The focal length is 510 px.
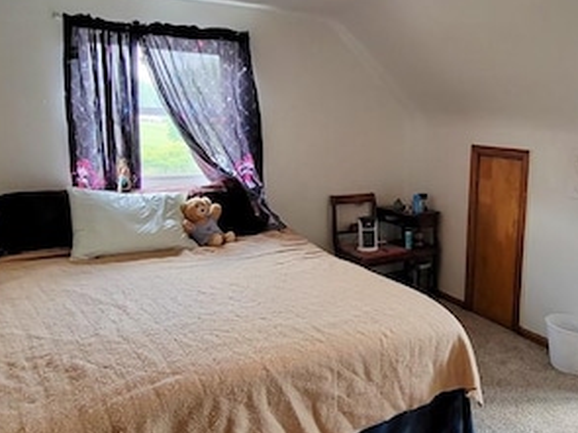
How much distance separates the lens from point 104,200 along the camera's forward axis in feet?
10.2

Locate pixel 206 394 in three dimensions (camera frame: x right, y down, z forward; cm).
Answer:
(-21, 52, 162)

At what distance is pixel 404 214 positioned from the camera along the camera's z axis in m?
3.77

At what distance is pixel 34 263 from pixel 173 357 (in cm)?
144

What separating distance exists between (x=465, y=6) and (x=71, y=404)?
2359mm

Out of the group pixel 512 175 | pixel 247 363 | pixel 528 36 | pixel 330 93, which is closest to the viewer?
pixel 247 363

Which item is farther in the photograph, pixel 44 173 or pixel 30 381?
pixel 44 173

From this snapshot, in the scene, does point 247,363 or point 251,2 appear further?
point 251,2

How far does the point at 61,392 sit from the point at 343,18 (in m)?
2.80

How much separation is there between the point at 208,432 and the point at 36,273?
149cm

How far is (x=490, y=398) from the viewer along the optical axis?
8.11ft

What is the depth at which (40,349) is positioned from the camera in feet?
6.29

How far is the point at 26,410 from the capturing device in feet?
5.15

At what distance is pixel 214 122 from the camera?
135 inches

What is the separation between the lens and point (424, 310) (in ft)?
6.49

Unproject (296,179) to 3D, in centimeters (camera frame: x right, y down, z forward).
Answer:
(9, -27, 381)

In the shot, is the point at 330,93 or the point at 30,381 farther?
the point at 330,93

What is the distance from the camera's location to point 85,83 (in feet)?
10.5

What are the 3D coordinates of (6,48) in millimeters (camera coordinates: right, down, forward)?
(-1420, -900, 3123)

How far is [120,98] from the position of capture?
3.26 meters

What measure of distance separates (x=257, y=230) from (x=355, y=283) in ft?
4.04

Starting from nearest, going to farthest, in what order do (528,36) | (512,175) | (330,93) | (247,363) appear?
(247,363)
(528,36)
(512,175)
(330,93)

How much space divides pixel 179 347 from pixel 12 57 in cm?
212
